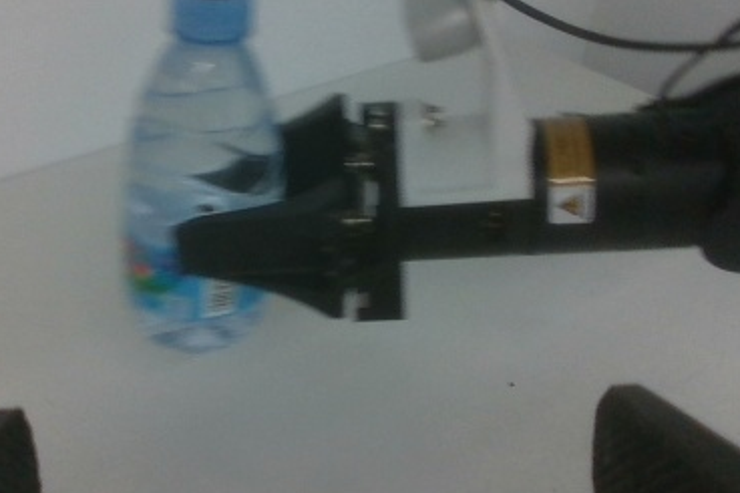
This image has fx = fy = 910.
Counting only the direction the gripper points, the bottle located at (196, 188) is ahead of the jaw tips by 23.1 centimetres.
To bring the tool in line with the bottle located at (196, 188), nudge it left.
